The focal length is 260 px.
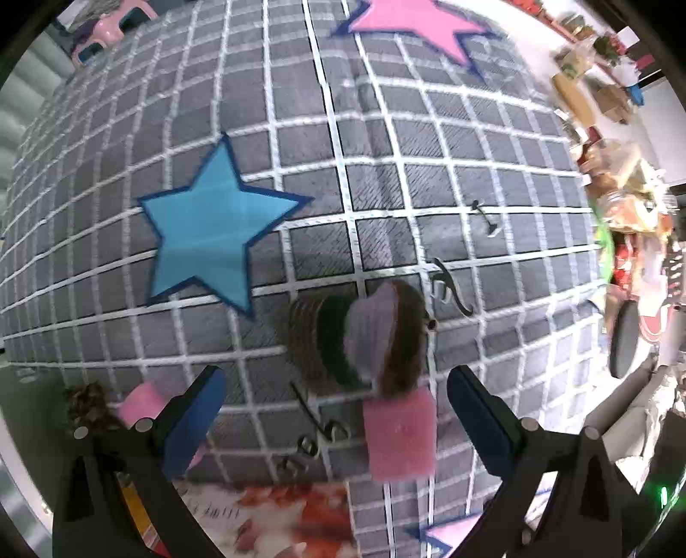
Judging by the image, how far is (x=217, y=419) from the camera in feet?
0.54

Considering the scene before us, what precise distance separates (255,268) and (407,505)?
241mm

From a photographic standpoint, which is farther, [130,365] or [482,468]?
[482,468]

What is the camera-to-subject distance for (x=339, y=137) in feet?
0.54

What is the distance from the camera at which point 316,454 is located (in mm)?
170

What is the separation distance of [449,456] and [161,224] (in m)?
0.29

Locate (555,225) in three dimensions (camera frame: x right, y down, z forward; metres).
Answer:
(0.204, -0.063, 0.177)

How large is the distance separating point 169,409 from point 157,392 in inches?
4.91

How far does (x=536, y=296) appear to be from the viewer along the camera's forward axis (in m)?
0.18

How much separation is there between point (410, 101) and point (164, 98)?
0.22 m

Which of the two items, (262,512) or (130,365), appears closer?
(262,512)

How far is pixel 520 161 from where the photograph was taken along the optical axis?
174 millimetres

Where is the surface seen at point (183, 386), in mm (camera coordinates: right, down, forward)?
(-113, 69, 162)

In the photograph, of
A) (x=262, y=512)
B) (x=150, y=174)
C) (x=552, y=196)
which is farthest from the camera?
(x=552, y=196)

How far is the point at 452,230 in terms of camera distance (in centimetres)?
17.2

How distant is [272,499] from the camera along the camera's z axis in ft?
0.48

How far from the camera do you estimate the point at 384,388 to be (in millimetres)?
115

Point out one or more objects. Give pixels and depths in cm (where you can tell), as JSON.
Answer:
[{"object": "pink sponge block", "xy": [401, 436], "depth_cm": 14.9}, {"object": "leopard-print scrunchie", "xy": [86, 401]}, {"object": "grey checked cloth", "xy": [386, 172], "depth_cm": 16.7}]
